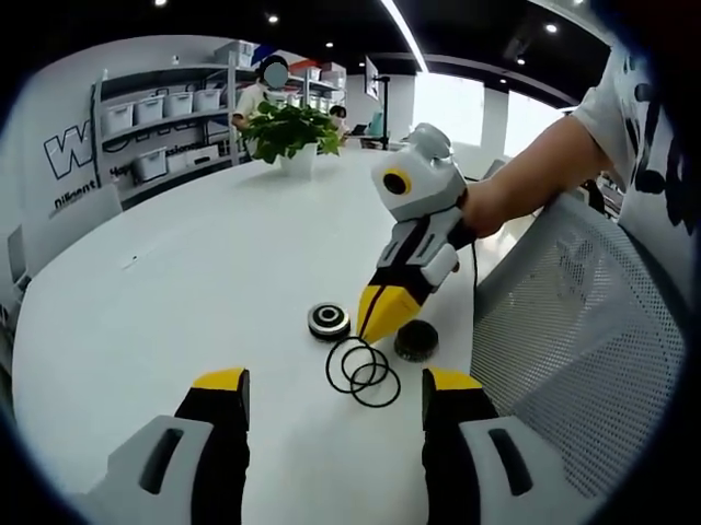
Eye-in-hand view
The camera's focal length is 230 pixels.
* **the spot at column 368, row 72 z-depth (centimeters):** 143
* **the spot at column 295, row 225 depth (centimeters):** 45
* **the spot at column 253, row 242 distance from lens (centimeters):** 39
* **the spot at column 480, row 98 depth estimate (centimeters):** 330
